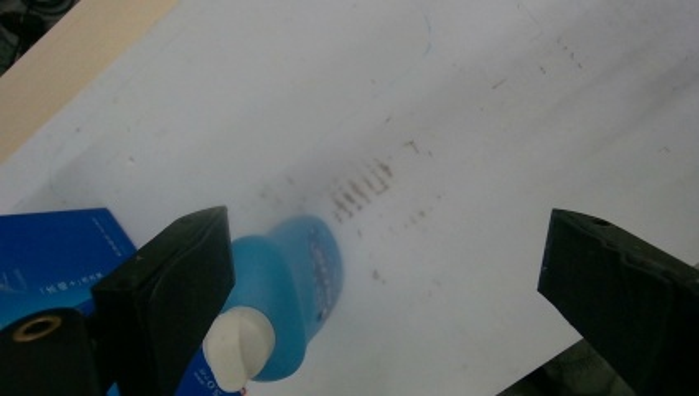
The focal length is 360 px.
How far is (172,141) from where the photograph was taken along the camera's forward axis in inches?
14.58

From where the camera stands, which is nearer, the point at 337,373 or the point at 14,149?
the point at 337,373

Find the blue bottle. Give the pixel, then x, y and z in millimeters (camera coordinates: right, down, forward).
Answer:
[294, 286], at (-32, 51, 208)

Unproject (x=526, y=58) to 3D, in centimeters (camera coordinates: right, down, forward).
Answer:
(16.4, -13.0, 33.1)

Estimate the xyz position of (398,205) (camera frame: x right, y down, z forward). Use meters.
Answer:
(0.047, 0.007, 0.348)

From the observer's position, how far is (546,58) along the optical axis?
0.329m

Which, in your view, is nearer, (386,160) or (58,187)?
(386,160)

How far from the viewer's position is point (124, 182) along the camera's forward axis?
37.8 cm

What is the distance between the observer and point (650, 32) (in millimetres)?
318

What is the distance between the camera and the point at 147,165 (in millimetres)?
374

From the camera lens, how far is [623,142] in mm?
325

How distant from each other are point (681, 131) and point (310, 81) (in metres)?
0.343

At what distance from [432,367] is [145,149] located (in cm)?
36.8

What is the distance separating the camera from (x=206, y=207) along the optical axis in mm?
369

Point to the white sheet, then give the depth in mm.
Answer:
[248, 106], 360 mm

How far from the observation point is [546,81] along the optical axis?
12.99 inches

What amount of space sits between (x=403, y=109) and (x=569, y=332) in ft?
0.867

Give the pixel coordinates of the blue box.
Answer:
[56,254]

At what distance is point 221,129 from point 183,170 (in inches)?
2.33

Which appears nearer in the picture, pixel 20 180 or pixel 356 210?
pixel 356 210
